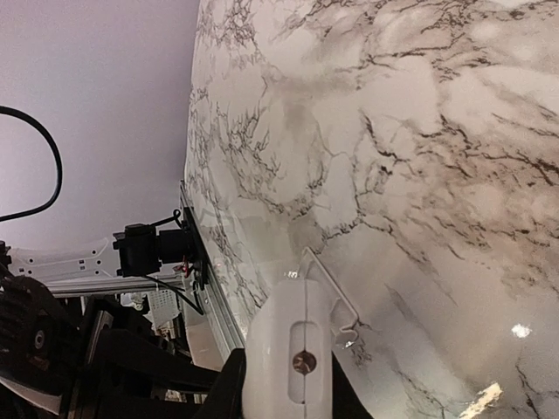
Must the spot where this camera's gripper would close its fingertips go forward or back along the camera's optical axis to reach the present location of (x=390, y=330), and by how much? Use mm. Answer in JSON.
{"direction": "forward", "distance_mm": 20}

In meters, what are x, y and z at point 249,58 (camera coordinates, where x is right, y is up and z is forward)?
(-0.021, 0.134, 0.248)

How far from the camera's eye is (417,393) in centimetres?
9.7

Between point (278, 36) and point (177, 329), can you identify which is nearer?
point (278, 36)

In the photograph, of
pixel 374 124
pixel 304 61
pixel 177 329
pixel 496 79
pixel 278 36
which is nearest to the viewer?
pixel 496 79

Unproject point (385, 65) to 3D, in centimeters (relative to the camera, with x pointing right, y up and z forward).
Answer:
(4.6, 5.8, 10.8)

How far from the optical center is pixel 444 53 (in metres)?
0.082

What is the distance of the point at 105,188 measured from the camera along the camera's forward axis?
0.640 m

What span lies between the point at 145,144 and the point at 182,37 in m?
0.254

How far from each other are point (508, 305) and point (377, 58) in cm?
10.6

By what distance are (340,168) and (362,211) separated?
0.026m

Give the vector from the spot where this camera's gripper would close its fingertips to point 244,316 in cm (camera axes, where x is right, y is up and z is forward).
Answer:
(-3.2, -6.4, 21.0)

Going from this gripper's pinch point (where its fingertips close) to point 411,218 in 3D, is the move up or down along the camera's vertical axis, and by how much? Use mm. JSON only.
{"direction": "up", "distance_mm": 47}

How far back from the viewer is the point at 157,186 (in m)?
0.687

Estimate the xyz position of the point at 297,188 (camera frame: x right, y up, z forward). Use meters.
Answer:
(0.015, 0.011, 0.184)

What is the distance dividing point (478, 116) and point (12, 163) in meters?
0.798

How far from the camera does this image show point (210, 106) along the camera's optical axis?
39.6cm

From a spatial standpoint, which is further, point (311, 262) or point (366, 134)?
point (311, 262)

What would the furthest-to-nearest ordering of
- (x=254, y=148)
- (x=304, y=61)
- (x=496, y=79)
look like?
(x=254, y=148) → (x=304, y=61) → (x=496, y=79)

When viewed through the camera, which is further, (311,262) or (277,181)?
(277,181)

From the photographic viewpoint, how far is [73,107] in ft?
1.743

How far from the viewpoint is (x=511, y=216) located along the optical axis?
0.221 feet

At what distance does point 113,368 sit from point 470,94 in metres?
0.190

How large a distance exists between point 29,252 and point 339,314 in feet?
1.526

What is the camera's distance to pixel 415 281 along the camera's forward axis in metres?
0.103

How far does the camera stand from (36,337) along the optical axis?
7.8 centimetres

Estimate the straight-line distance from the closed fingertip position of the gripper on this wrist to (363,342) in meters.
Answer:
0.057
